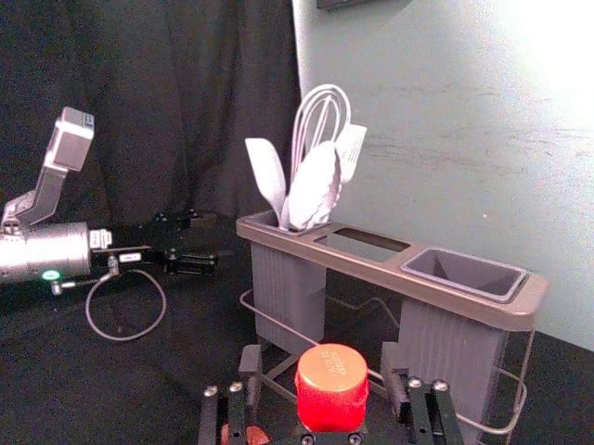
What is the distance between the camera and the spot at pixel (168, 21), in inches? That's 30.5 in.
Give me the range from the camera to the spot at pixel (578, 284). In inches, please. Approximately 25.6 in.
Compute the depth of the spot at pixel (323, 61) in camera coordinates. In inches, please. I'd say 36.3 in.
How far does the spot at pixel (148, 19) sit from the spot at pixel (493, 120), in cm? Best guess: 72.0 cm.
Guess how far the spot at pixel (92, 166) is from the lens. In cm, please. Roughly 76.5 cm from the viewpoint.
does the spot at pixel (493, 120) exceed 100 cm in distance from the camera nope
